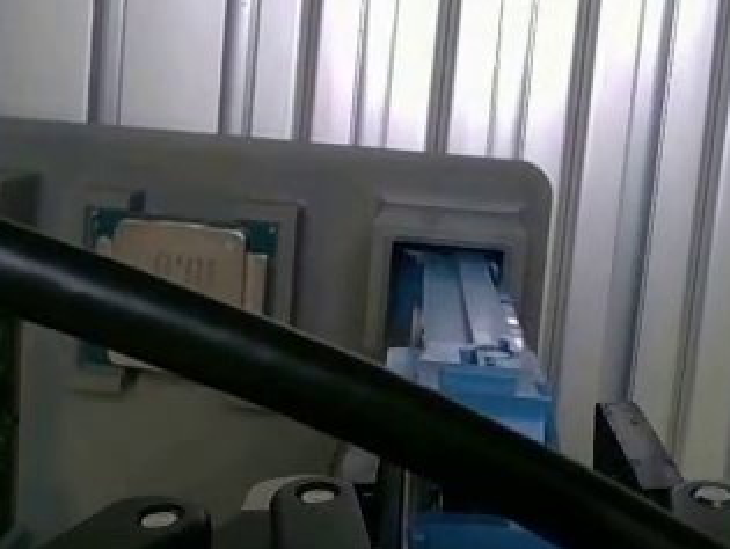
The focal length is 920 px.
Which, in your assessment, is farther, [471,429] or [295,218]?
[295,218]

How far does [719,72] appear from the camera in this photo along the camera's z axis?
255 mm

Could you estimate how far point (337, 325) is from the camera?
0.27 metres

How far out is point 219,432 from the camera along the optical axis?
0.916 ft

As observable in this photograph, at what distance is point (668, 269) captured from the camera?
10.45 inches

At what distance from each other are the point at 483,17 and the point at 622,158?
5.8 cm

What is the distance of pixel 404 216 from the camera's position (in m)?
0.24

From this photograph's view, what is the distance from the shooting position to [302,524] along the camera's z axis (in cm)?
10.4

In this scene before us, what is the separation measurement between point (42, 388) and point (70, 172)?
0.07 metres

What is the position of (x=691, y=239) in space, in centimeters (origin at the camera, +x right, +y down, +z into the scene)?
(9.7, -1.0, 26.4)

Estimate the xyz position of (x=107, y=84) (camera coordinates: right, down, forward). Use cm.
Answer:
(-7.6, -5.7, 27.2)

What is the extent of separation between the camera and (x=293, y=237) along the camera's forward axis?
259mm

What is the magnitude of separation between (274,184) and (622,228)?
0.337 ft

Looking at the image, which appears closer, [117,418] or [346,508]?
[346,508]

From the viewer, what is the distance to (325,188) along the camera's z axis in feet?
0.86

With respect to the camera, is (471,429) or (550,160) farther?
(550,160)

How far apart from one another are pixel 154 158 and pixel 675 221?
0.15m
